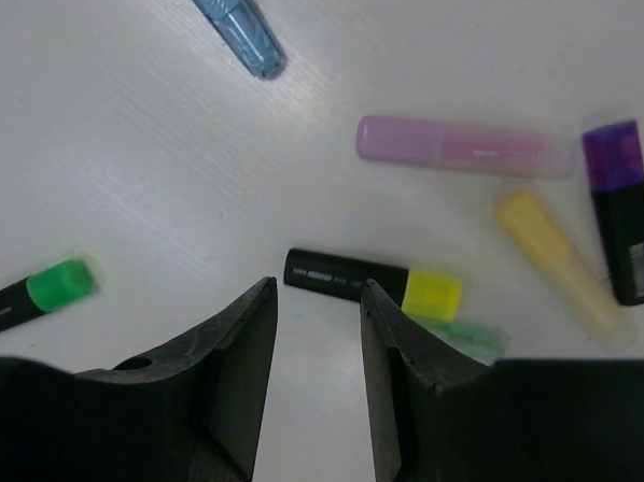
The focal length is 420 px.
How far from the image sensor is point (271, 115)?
242mm

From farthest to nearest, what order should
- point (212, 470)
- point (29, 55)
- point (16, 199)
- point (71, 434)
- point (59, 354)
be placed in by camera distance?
1. point (59, 354)
2. point (16, 199)
3. point (29, 55)
4. point (212, 470)
5. point (71, 434)

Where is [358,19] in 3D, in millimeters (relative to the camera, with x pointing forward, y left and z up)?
(224, -19, 119)

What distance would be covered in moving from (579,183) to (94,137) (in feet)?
0.94

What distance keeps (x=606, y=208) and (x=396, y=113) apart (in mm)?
126

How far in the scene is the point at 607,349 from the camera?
0.26 metres

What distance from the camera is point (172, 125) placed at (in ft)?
0.82

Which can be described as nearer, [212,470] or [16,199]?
[212,470]

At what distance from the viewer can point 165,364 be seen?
3.00 inches

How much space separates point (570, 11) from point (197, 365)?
9.71 inches

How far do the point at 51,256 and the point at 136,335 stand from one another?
0.250ft

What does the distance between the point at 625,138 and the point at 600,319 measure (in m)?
0.10

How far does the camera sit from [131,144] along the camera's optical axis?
256mm

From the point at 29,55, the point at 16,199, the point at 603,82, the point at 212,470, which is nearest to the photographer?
the point at 212,470

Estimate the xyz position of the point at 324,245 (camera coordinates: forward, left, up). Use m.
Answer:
(0.259, -0.002, -0.003)

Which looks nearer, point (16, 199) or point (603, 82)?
point (603, 82)

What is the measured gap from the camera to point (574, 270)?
232mm

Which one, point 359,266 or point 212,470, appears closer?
point 212,470

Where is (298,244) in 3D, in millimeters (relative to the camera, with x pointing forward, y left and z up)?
(261, 14, -2)

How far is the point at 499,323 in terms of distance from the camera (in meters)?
0.26

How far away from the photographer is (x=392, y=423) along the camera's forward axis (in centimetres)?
7.5

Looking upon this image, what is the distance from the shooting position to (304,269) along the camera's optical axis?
0.25 metres

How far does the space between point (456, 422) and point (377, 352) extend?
5.3 centimetres
